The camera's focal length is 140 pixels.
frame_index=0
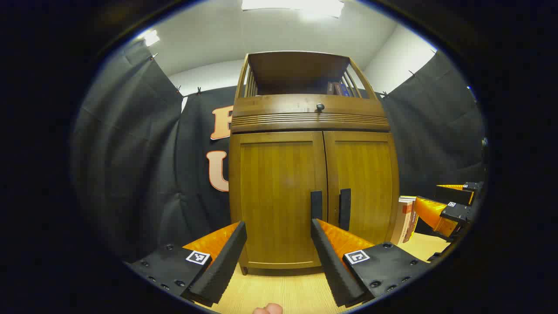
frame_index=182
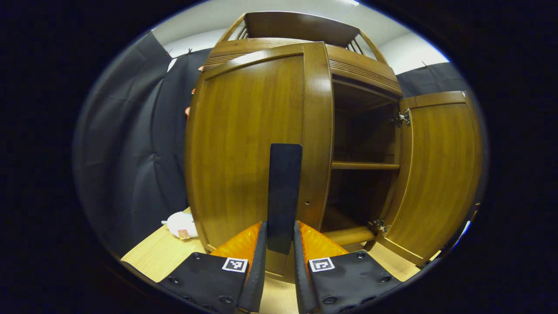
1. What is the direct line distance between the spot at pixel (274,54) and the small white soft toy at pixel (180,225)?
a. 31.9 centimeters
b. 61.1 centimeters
b
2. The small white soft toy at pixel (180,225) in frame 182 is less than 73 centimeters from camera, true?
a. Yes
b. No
a
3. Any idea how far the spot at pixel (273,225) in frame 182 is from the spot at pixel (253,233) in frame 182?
2.2 centimeters.
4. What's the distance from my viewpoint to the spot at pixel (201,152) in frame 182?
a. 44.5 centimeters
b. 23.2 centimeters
b
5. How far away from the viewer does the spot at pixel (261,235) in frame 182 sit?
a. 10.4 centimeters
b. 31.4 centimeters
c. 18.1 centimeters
a
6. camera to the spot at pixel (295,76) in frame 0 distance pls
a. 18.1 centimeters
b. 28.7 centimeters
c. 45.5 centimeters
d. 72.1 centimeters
d
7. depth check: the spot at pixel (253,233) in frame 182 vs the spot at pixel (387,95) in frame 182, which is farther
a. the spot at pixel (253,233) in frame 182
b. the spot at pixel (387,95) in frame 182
b
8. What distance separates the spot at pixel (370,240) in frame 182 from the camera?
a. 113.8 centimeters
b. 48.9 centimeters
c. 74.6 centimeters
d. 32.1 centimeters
d
